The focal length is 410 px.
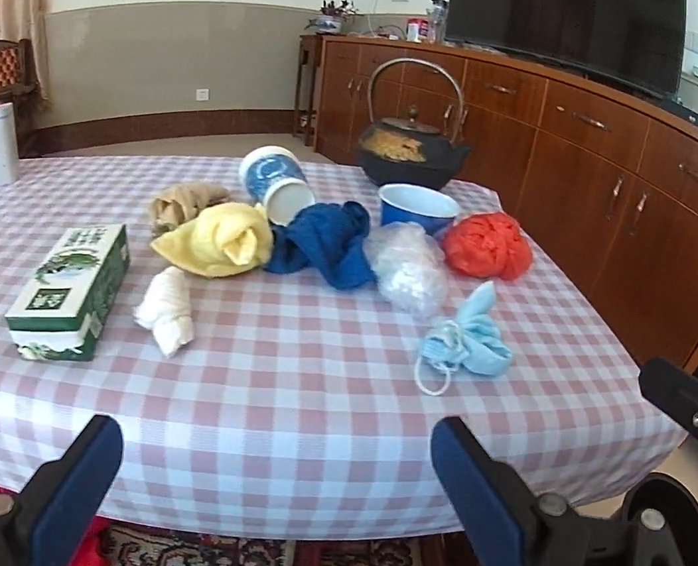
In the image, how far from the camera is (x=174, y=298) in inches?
9.10

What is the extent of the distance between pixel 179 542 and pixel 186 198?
16.46 inches

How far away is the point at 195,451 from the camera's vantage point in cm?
19.1

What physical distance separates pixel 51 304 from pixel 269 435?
15.4cm

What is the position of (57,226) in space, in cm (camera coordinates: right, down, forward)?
(-31.1, -6.7, 35.4)

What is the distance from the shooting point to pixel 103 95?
2.07m

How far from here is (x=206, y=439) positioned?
193 mm

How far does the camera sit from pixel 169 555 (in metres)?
0.39

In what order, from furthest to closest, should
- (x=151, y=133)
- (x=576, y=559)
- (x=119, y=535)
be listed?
(x=151, y=133) → (x=119, y=535) → (x=576, y=559)

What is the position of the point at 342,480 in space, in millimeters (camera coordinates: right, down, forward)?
(0, 109, 207)

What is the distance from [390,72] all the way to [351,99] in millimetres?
363

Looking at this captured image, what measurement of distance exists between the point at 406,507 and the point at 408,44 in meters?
1.82

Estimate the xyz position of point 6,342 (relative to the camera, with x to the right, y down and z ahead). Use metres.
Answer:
(-0.232, 0.039, 0.203)

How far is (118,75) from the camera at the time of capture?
2058 millimetres

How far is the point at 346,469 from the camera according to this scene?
0.675ft

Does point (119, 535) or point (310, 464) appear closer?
point (310, 464)

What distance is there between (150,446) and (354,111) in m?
2.12

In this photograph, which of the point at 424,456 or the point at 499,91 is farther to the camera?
the point at 499,91

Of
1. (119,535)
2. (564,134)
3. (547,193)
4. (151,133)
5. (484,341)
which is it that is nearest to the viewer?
(484,341)

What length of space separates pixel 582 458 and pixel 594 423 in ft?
0.09

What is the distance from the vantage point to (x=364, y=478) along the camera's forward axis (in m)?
0.21

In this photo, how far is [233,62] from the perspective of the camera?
239.9 centimetres

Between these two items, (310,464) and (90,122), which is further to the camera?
(90,122)
